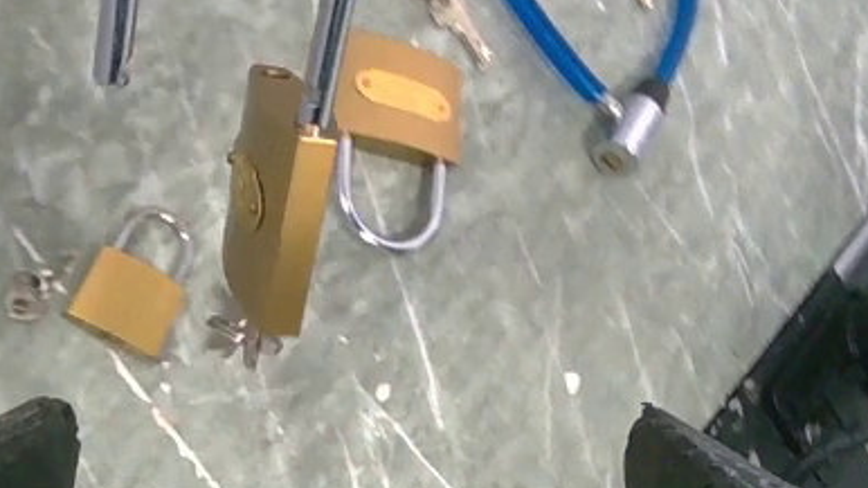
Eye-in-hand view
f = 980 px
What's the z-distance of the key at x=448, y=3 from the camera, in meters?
Estimated at 0.485 m.

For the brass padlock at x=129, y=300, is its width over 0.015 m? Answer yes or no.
Yes

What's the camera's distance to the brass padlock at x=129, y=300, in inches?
Somewhere near 14.3 in.

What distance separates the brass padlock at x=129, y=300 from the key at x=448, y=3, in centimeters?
About 23.0 cm, straight-line.

